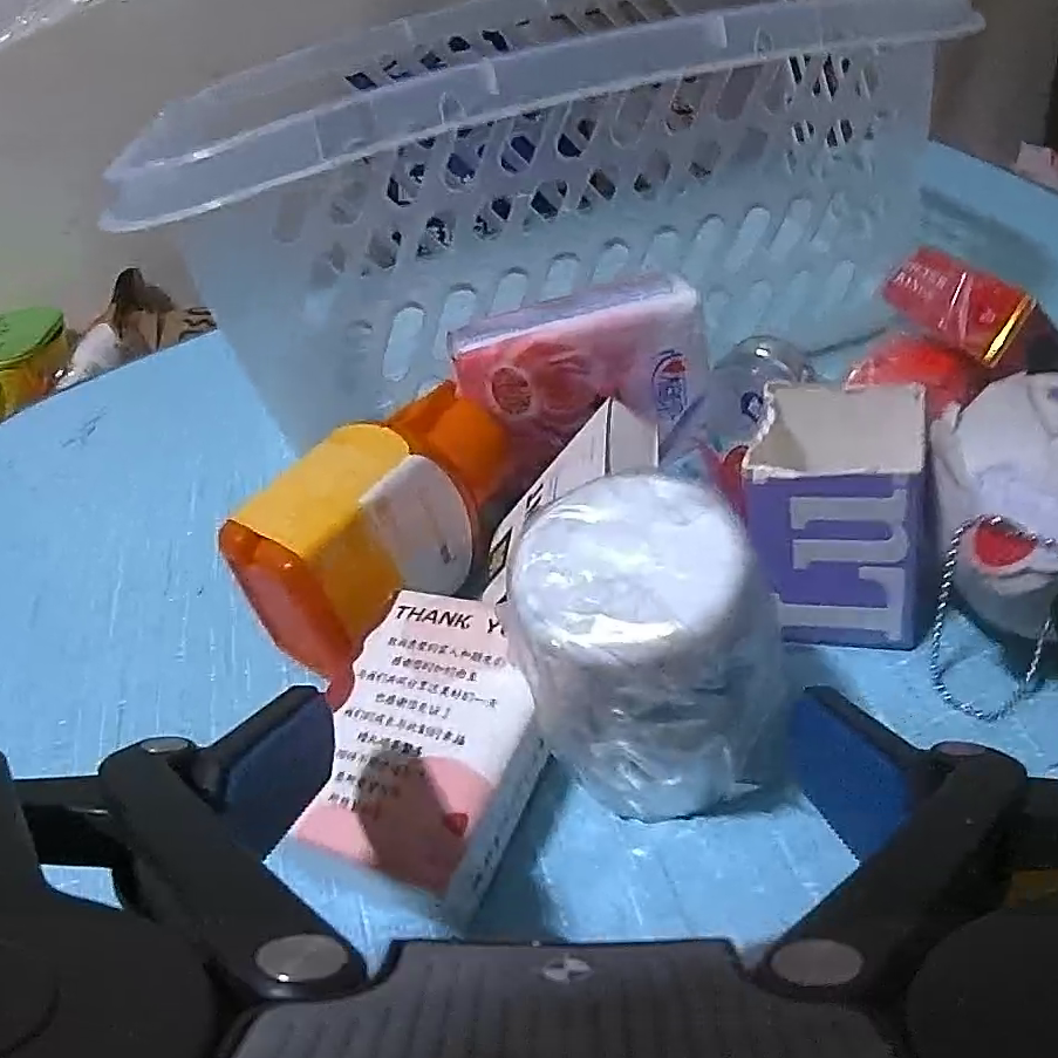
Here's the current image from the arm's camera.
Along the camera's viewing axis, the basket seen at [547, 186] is 226 mm out.
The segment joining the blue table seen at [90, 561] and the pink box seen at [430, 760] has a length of 196 mm.
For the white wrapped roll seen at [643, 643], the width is 43 mm.
